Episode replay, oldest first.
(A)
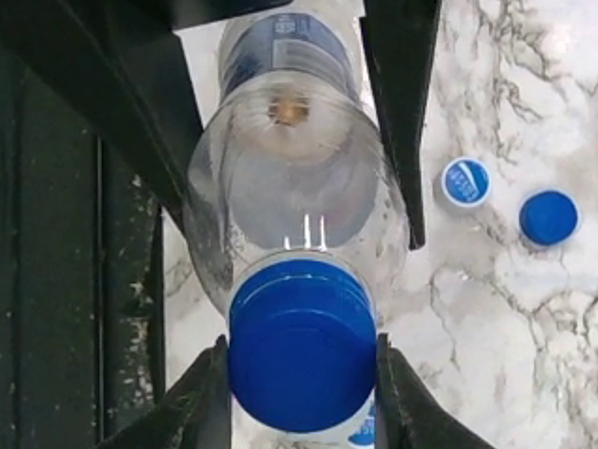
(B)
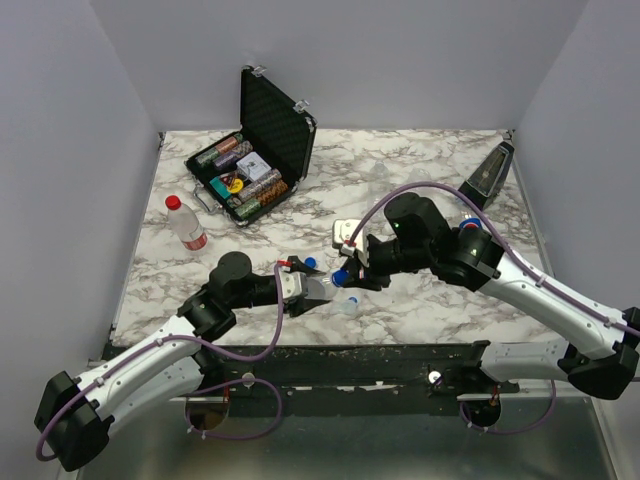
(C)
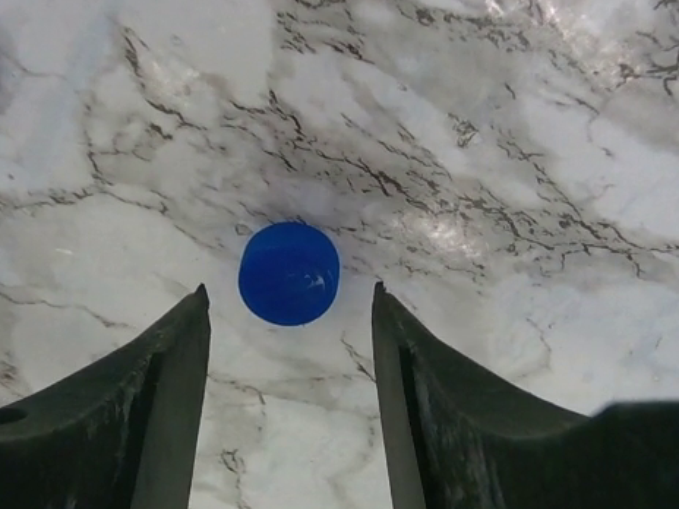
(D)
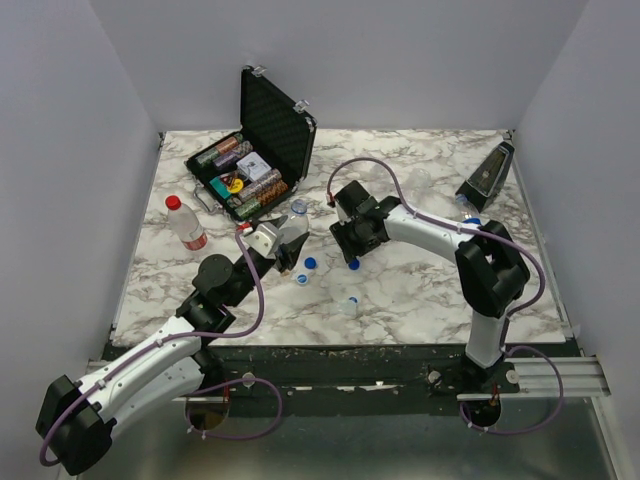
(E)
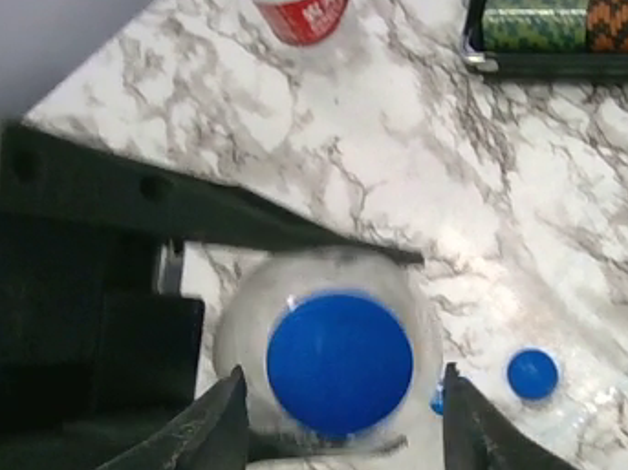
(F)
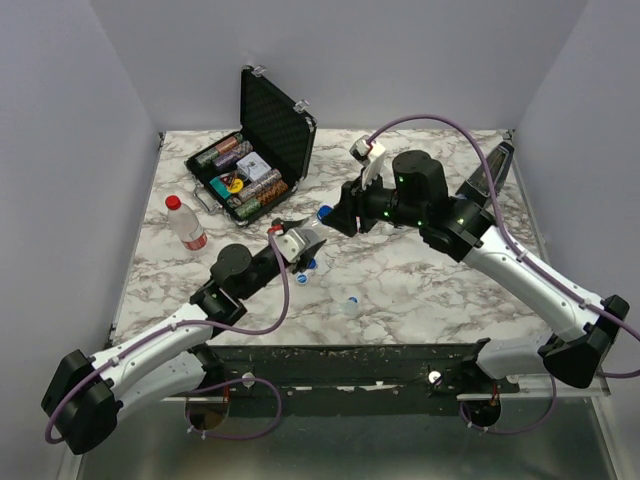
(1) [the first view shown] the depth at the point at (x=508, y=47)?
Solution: 43.4 cm
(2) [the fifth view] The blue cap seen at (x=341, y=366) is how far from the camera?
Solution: 13.8 cm
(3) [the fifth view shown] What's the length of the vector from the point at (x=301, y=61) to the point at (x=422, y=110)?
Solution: 11.7 cm
